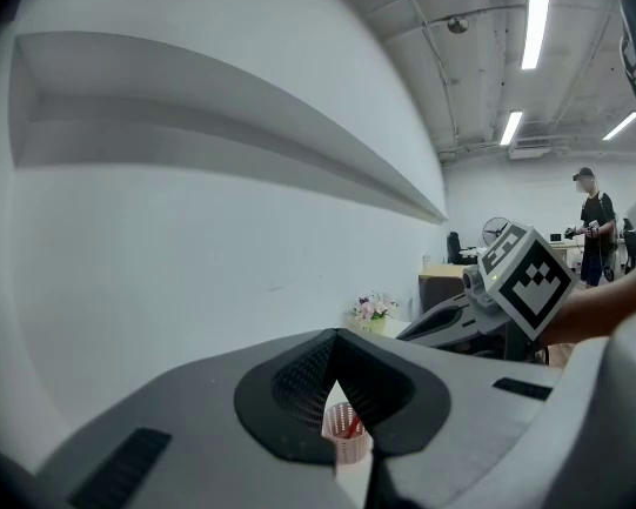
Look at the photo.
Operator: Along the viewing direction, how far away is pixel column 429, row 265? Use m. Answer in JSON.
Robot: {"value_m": 1.905}
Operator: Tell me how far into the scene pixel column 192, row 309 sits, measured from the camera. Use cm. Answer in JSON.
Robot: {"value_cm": 32.5}
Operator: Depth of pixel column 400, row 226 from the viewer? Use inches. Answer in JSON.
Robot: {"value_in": 48.8}
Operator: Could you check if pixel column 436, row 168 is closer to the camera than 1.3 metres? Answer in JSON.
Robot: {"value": false}
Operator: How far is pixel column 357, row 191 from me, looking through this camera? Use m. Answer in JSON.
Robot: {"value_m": 0.793}
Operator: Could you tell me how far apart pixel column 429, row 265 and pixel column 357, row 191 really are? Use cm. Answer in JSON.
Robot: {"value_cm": 166.5}
